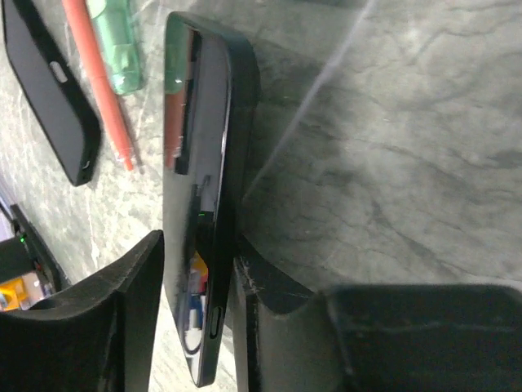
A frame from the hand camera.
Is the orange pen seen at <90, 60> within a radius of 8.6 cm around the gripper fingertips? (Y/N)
N
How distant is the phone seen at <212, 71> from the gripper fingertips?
7.0 cm
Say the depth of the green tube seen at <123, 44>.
16.2 cm
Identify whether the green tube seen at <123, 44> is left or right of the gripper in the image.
left
